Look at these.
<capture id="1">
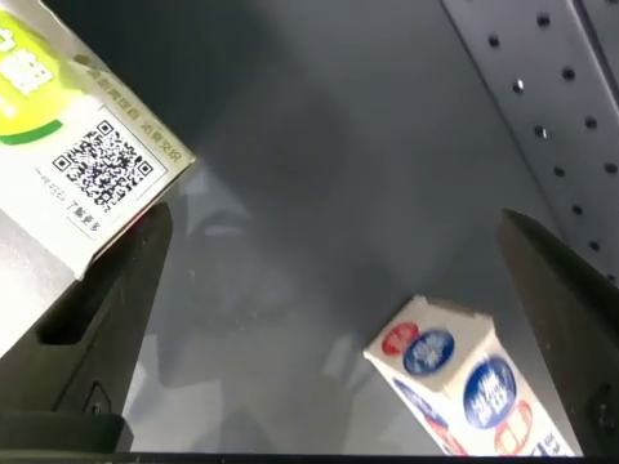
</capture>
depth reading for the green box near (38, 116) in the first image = 88 millimeters
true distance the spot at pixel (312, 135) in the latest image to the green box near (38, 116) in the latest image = 102 millimeters
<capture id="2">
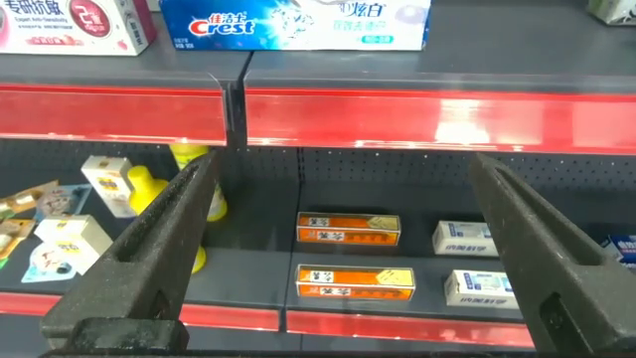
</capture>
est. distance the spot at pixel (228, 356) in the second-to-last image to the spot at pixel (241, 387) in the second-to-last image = 14 millimeters
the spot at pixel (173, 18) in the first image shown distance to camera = 146 millimeters
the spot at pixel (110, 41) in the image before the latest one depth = 138 millimeters
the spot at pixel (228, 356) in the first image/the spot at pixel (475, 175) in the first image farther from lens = The spot at pixel (475, 175) in the first image
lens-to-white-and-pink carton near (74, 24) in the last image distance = 241 millimeters
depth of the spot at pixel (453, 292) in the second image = 511 millimeters
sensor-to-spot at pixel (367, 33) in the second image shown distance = 250 millimeters
